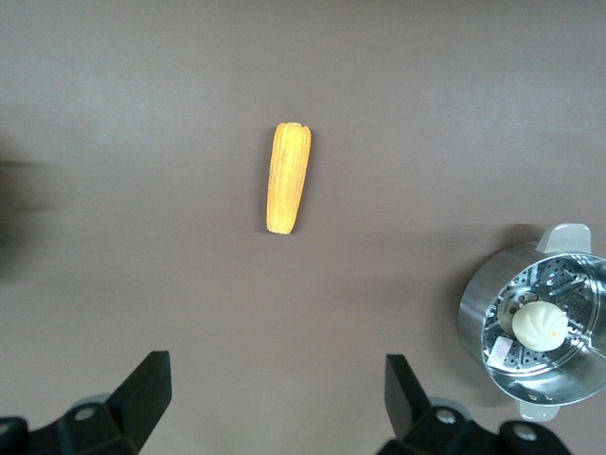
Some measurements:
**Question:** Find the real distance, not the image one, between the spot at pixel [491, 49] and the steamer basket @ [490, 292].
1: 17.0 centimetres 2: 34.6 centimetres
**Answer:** 2

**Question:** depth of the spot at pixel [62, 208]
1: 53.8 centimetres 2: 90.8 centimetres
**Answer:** 1

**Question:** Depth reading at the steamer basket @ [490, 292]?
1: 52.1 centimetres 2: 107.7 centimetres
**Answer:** 1

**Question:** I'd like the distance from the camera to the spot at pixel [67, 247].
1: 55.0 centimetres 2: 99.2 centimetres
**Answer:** 1

